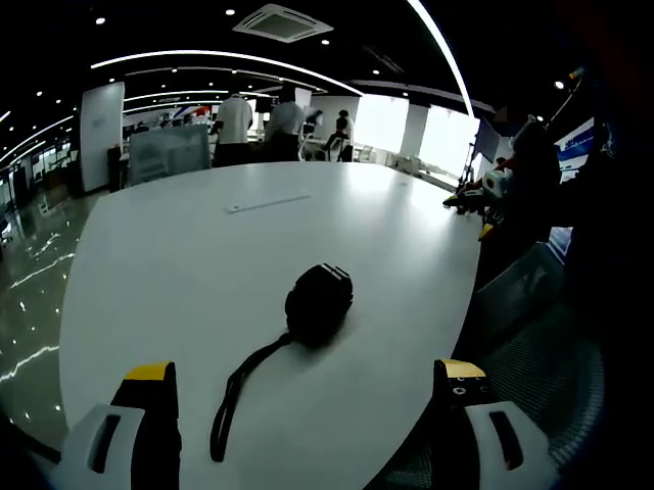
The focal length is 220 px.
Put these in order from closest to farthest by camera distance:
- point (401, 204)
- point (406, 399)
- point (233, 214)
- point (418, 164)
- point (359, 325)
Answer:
1. point (406, 399)
2. point (359, 325)
3. point (233, 214)
4. point (401, 204)
5. point (418, 164)

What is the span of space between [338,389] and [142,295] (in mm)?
317

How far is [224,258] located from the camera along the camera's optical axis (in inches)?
14.69

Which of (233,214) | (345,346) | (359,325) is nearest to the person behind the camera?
(345,346)

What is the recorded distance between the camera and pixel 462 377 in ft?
0.246

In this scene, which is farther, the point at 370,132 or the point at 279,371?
the point at 370,132

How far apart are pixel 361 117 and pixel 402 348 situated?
6857 millimetres

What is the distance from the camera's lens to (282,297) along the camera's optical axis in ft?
1.050

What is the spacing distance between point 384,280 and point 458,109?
6.202m

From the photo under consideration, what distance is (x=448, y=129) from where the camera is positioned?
4.070 m

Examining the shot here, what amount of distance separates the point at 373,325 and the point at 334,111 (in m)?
7.258

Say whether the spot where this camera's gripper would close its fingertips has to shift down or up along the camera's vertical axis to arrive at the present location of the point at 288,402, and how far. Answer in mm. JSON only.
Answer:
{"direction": "down", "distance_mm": 92}

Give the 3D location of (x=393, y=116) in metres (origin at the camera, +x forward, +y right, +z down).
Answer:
(4.833, 2.190, -4.001)

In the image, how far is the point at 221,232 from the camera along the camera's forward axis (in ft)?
1.468

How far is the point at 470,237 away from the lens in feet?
2.360

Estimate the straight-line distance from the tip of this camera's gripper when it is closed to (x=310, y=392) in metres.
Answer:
0.125

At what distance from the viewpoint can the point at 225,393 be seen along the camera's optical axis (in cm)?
18.4

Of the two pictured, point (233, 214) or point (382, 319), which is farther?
point (233, 214)

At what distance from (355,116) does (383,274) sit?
22.167 feet

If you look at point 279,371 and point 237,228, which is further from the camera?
point 237,228

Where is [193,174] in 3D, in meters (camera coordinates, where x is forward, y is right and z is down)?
(0.843, -0.571, -0.400)

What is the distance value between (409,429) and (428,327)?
17.7cm

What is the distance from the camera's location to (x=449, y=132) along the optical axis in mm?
4084

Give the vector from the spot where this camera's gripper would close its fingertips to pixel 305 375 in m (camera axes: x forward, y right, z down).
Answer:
(0.107, -0.016, 0.074)

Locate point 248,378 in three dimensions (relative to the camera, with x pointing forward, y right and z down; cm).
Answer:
(20.7, -7.4, 13.2)

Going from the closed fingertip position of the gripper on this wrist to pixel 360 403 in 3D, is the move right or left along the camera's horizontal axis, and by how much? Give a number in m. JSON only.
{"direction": "right", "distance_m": 0.046}

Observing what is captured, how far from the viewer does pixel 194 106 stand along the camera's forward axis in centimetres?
463.9
